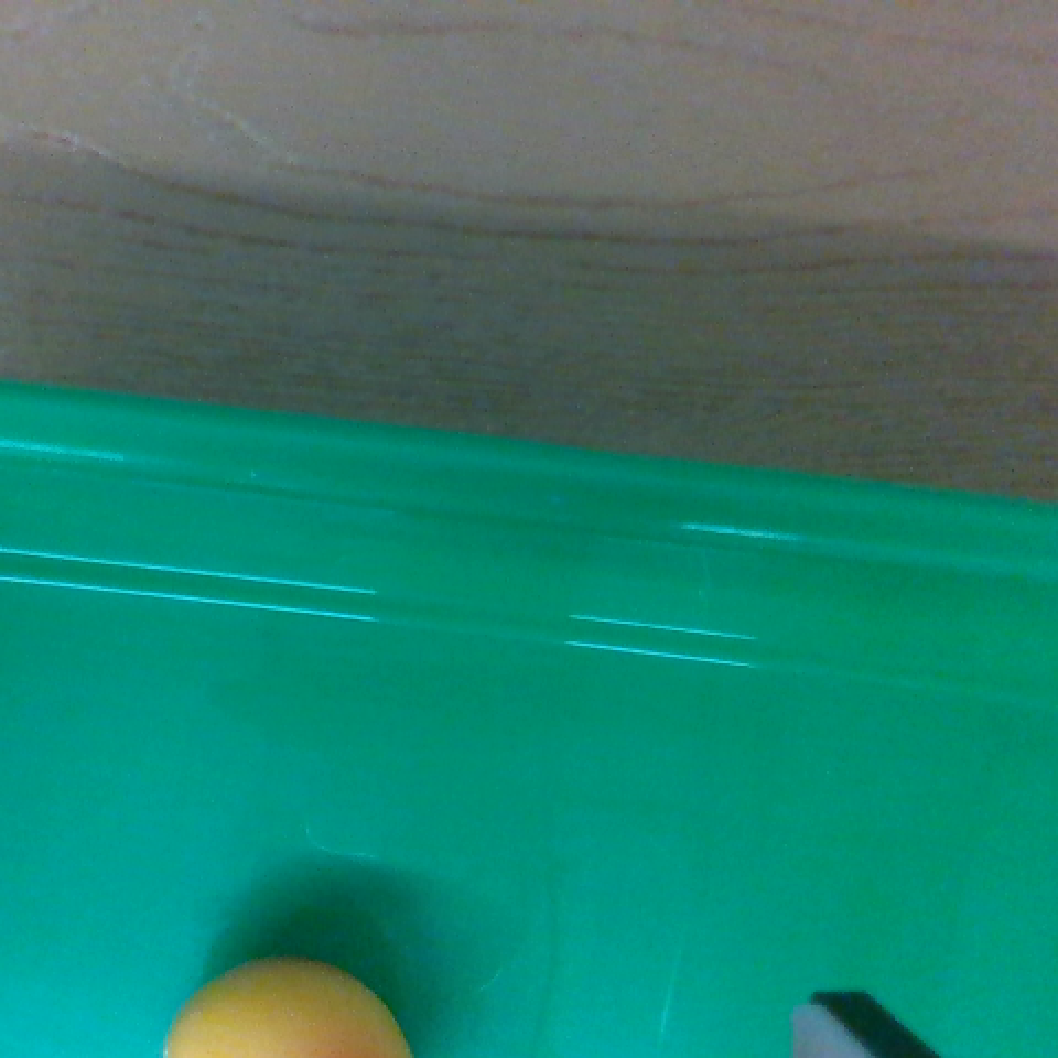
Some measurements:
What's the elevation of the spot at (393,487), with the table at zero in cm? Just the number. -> 13.0
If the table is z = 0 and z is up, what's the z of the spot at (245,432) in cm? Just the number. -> 13.1
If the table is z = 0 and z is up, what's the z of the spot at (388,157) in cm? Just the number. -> 0.0
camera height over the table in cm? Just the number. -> 33.6
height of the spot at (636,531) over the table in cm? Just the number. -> 12.9
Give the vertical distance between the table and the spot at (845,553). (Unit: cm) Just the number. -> 13.1
